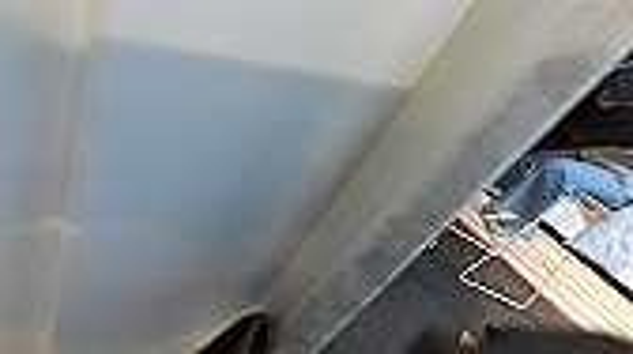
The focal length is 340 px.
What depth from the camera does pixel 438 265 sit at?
2.132 m

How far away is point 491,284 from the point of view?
2235 millimetres

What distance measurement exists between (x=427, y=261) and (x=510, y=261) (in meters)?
0.995

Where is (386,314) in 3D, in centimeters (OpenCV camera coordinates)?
(35.2, 60.4, 160.1)

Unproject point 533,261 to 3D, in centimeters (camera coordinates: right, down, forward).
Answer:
(180.9, 61.3, 275.7)

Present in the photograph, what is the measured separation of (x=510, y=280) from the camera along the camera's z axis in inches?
95.01

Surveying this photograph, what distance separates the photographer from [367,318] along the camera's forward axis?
5.022 ft

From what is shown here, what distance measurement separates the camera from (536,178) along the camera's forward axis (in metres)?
1.721

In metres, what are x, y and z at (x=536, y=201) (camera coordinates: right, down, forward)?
(1.168, 0.076, 1.751)

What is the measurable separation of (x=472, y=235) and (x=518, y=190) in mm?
939

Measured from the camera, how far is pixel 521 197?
1.791 metres

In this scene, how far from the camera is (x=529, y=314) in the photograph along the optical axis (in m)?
2.181

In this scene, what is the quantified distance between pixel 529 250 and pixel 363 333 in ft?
6.920

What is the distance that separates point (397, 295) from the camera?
5.713 ft

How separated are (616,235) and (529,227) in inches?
15.29

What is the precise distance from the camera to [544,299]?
2432 millimetres
